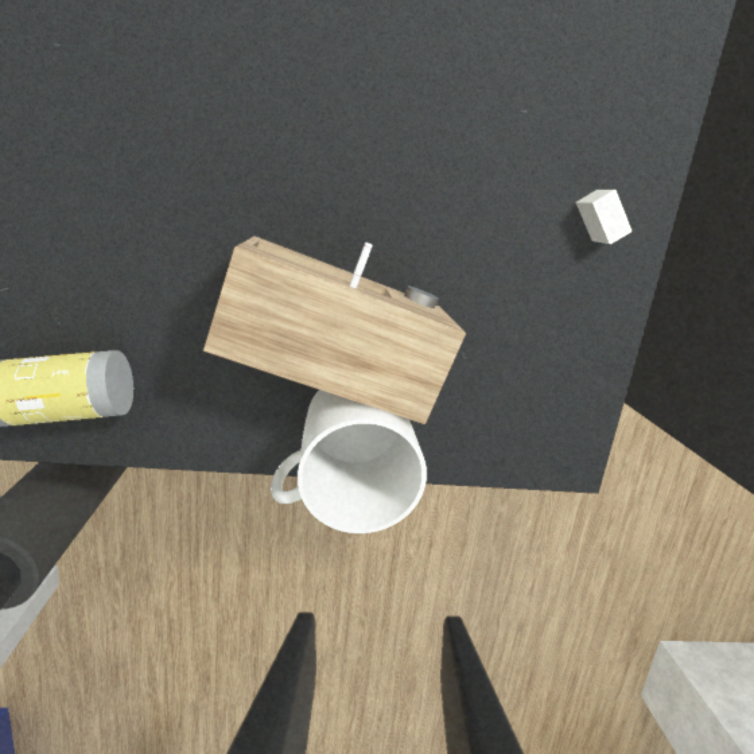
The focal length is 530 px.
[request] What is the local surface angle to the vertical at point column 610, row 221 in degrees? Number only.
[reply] 89
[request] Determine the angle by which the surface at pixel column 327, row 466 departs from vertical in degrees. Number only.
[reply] 2
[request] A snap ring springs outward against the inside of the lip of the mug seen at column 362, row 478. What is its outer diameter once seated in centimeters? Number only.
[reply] 9.3
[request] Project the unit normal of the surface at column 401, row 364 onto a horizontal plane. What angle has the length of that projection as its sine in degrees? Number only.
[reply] 0
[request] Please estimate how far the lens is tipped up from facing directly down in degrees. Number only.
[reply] 20
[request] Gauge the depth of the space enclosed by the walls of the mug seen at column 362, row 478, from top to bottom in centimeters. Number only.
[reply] 10.8
